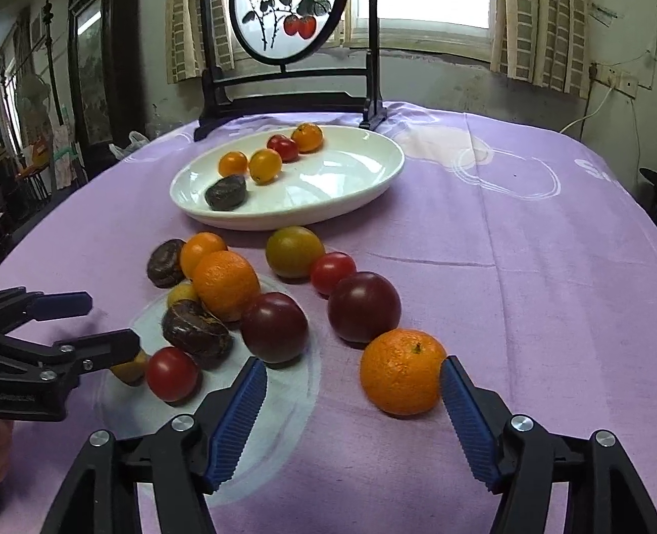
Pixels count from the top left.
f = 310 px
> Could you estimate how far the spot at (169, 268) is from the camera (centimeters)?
22.2
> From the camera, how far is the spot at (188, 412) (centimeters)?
14.7
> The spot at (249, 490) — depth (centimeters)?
11.5
